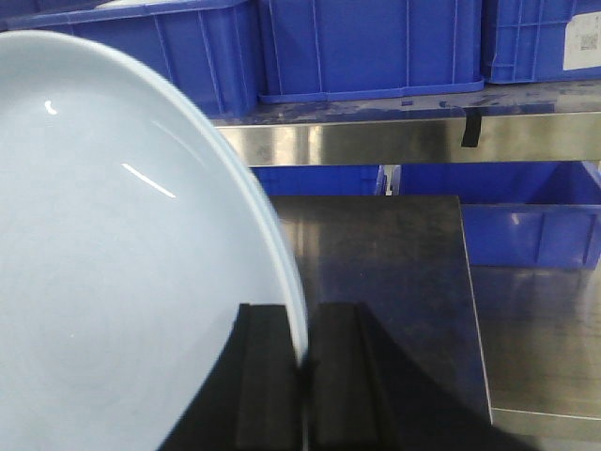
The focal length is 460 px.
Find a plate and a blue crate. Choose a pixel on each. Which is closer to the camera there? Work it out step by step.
Plate: at (141, 232), depth ≈ 15.0 cm
Blue crate: at (331, 49), depth ≈ 71.6 cm
Compare the depths: 15.0 < 71.6
Closer: plate
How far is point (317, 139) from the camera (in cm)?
59.8
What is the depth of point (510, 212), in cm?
100.6
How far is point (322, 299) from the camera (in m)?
0.435
